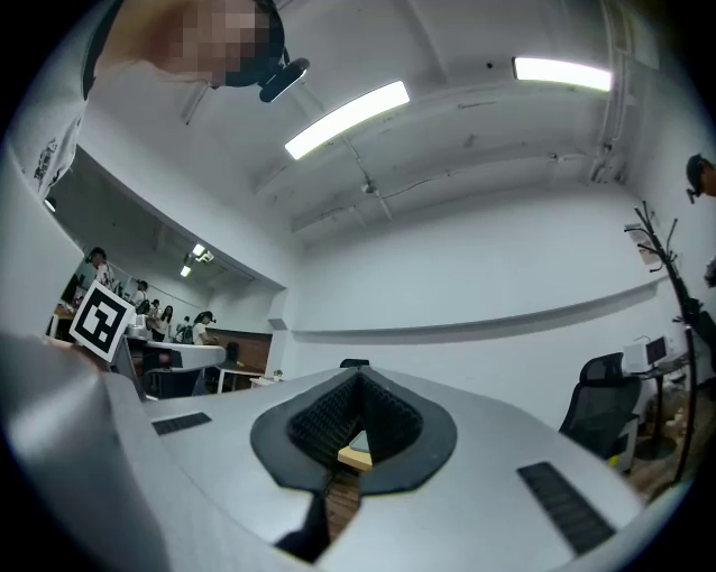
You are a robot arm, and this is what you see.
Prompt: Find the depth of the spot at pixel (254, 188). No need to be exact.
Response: Maybe 234 cm.

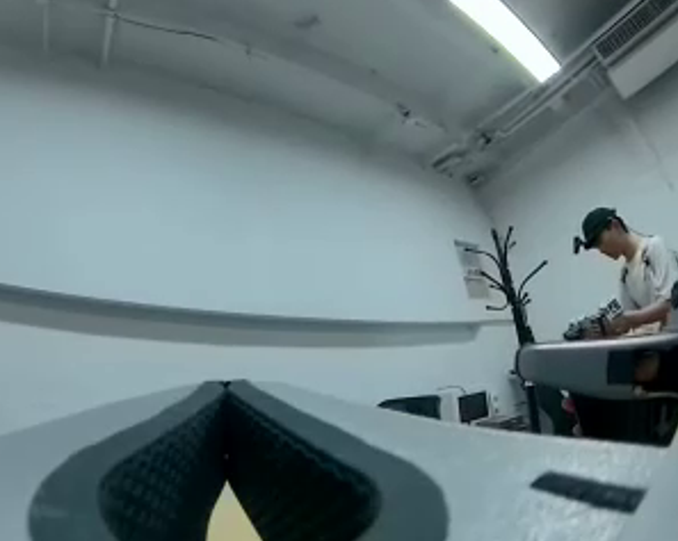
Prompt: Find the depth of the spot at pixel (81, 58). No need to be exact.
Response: Maybe 157 cm.

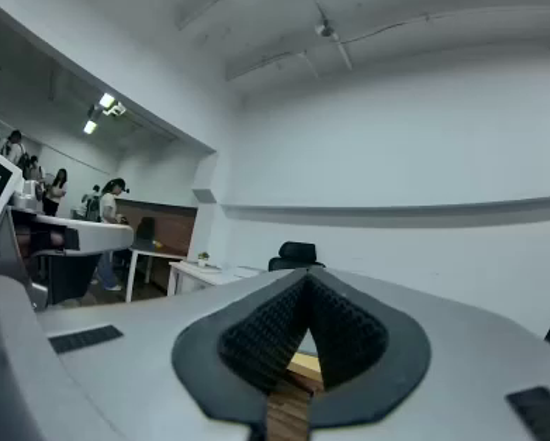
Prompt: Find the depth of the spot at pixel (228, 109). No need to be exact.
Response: Maybe 276 cm.

